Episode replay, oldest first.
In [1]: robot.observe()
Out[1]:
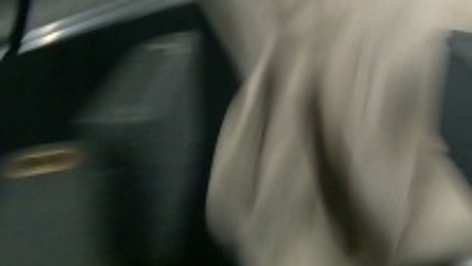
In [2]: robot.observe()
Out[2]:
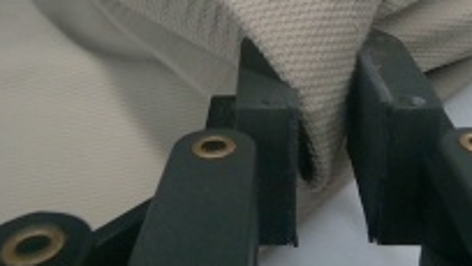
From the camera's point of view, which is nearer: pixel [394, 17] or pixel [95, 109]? Looks like pixel [394, 17].
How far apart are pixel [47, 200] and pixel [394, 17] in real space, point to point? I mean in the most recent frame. Just about 3.8 in.
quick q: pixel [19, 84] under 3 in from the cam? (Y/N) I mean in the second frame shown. N.
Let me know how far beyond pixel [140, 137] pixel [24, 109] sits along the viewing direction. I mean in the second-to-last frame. Something like 10.8 in.
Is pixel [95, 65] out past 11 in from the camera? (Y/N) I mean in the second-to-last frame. Y.
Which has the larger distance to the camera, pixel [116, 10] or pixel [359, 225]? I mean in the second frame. It's pixel [116, 10].
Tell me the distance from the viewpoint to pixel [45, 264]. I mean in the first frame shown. Approximately 2.2 in.
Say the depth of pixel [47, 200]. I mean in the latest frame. The camera is 5.1 in from pixel [47, 200].
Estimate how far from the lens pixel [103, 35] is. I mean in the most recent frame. About 6.3 in from the camera.
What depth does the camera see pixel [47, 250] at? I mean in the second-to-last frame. Close to 2.3 in.
